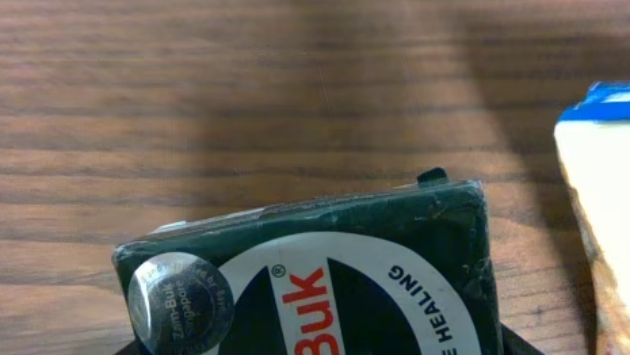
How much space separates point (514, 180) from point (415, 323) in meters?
0.11

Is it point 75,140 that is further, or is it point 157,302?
point 75,140

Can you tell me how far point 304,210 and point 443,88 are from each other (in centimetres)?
11.4

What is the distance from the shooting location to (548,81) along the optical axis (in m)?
0.17

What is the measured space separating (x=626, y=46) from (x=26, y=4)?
0.23m

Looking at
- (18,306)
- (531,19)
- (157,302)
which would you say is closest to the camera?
(157,302)

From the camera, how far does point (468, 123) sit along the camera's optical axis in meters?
0.17

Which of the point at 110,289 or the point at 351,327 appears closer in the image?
the point at 351,327

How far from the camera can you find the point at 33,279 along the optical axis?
0.497 ft

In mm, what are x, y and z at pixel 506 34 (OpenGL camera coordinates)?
(74, 55, -171)

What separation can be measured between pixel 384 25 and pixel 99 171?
0.386ft

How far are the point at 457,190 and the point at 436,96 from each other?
102 mm

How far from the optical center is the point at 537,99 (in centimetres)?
16.9

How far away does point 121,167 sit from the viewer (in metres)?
0.16

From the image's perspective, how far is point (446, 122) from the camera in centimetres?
16.6

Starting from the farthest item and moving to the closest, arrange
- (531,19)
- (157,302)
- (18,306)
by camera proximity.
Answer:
(531,19) > (18,306) > (157,302)

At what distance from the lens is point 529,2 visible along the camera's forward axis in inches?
6.84

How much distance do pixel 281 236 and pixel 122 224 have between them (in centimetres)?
10.5

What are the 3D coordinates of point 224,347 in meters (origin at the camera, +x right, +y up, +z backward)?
(-0.015, -0.028, -0.071)

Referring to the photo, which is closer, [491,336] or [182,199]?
[491,336]

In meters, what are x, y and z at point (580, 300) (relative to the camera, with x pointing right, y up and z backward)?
(0.099, -0.046, -0.160)

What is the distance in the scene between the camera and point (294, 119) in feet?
0.53

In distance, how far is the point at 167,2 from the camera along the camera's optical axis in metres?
0.17
